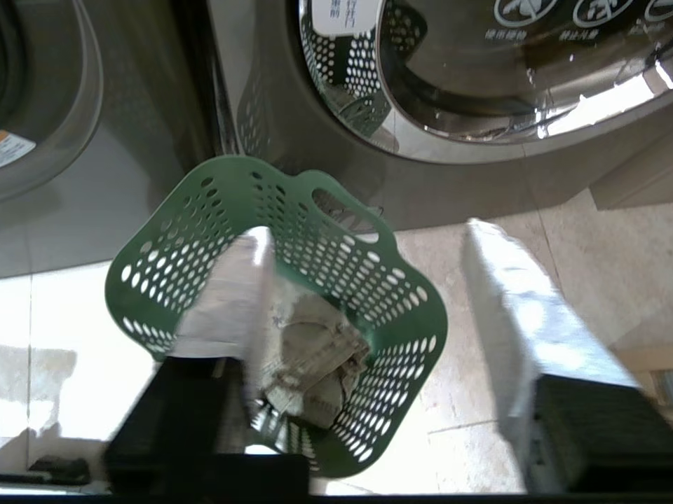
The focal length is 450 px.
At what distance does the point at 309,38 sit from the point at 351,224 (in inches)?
10.57

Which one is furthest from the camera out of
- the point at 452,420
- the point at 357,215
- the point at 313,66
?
the point at 452,420

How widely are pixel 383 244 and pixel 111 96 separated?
340 mm

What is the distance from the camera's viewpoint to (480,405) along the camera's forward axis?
0.820m

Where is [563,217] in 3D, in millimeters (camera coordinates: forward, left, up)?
(965, -484, 74)

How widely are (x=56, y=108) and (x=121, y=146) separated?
76 millimetres

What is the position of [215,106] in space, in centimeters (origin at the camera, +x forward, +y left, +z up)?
(51.6, 13.9, 16.7)

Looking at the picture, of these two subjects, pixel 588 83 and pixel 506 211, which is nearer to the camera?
pixel 588 83

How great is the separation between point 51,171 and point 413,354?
52.1cm

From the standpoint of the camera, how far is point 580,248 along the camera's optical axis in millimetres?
944

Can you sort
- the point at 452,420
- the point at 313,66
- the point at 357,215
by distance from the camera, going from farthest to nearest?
the point at 452,420
the point at 357,215
the point at 313,66

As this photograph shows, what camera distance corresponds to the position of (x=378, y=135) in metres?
0.524

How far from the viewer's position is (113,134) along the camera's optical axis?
0.506 meters

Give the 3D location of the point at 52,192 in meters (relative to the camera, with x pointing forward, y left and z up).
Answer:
(0.582, 0.370, 0.078)

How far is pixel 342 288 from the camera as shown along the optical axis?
2.550ft

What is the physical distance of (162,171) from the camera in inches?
23.81

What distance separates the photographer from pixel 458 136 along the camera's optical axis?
0.544 m

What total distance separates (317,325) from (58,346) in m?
0.460

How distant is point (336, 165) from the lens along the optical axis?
607mm

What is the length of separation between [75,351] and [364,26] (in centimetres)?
72.8

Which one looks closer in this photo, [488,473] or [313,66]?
[313,66]

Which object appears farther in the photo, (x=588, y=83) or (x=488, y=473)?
(x=488, y=473)

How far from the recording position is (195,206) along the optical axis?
2.056 ft
